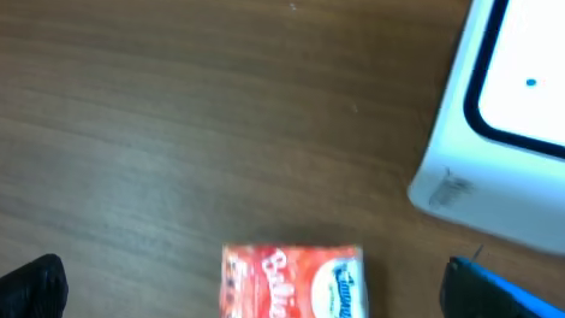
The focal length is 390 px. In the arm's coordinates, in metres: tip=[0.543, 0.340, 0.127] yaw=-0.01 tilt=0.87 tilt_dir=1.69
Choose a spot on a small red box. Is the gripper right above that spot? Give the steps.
Small red box: pixel (293, 300)
Spot straight below the gripper: (285, 293)
Error right in the image ~ 0.004 m
Error up in the image ~ -0.003 m
Image right, in the arm's axes = (cos(yaw), sin(yaw)) = (cos(-0.01), sin(-0.01)) = (1.000, -0.010)
Image up, in the arm's axes = (-sin(yaw), cos(yaw)) = (0.010, 1.000)
Move = error right * image right + error up * image up = 0.004 * (1.000, -0.010) + (-0.003) * (0.010, 1.000) = (0.004, -0.003) m
Goal = tip + move = (0.543, 0.340) + (0.004, -0.003) = (0.547, 0.337) m
Distance to move = sqrt(0.004**2 + (-0.003)**2) = 0.005 m
Lined up (within 0.02 m)? 0.005 < 0.02, so yes
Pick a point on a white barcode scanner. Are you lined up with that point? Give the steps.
White barcode scanner: pixel (546, 96)
Spot straight below the gripper: (285, 293)
Error right in the image ~ 0.117 m
Error up in the image ~ 0.075 m
Image right, in the arm's axes = (cos(yaw), sin(yaw)) = (cos(-0.01), sin(-0.01)) = (1.000, -0.010)
Image up, in the arm's axes = (-sin(yaw), cos(yaw)) = (0.010, 1.000)
Move = error right * image right + error up * image up = 0.117 * (1.000, -0.010) + 0.075 * (0.010, 1.000) = (0.118, 0.074) m
Goal = tip + move = (0.543, 0.340) + (0.118, 0.074) = (0.661, 0.414) m
Distance to move = sqrt(0.118**2 + 0.074**2) = 0.139 m
Lined up (within 0.02 m)? 0.139 >= 0.02, so no
